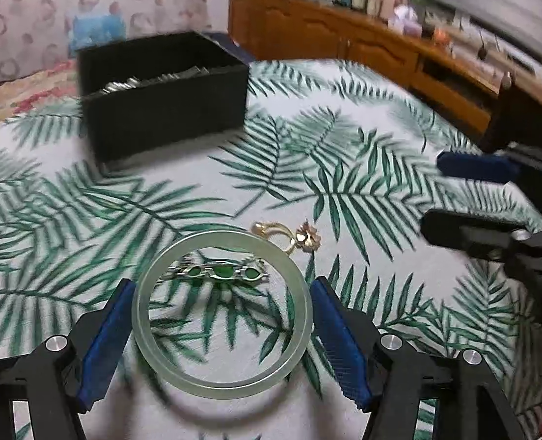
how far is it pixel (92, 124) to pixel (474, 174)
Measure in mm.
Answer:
259 millimetres
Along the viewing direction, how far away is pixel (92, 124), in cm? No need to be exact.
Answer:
17 centimetres
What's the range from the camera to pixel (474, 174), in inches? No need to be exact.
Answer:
7 inches
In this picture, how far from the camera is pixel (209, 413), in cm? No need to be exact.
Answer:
11 centimetres
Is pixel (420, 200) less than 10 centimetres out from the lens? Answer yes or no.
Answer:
no
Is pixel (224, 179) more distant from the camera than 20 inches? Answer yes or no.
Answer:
no
